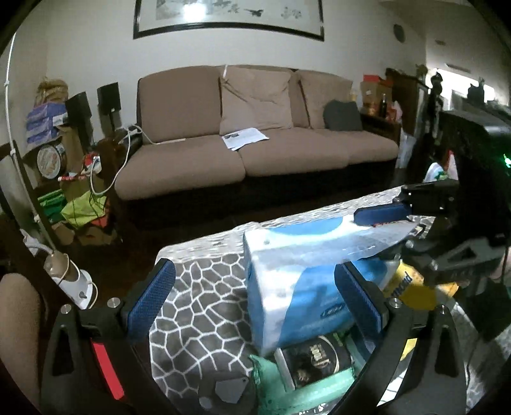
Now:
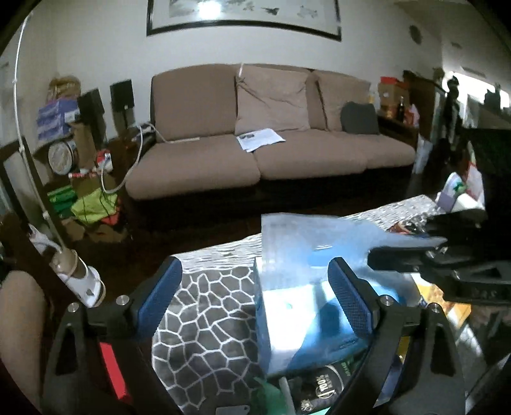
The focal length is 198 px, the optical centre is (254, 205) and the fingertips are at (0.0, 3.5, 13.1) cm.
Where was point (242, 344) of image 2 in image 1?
[236, 326]
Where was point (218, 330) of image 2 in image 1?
[212, 313]
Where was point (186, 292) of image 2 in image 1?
[180, 280]
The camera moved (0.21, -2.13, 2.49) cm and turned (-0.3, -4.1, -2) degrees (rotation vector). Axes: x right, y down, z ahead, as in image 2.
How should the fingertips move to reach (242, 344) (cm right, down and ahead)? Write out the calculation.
In image 1: (236, 326)
Lens distortion: too large to triangulate
Estimated depth ≈ 22.5 cm
Right of the camera ≈ -1.6 cm
Down from the camera ≈ 19.3 cm
From the fingertips = (right, down, depth) - fingertips = (-1.6, 19.3, 22.5) - (0.0, 3.5, 13.1) = (-1.6, 15.8, 9.4) cm
Between the fingers? no
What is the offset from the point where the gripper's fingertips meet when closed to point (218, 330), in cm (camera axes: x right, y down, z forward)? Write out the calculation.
In image 1: (212, 313)
Lens distortion: too large to triangulate
Estimated depth ≈ 24.4 cm
Right of the camera ≈ -5.3 cm
Down from the camera ≈ 18.2 cm
From the fingertips = (right, down, depth) - fingertips = (-5.3, 18.2, 24.4) - (0.0, 3.5, 13.1) = (-5.3, 14.7, 11.3) cm
Between the fingers? no
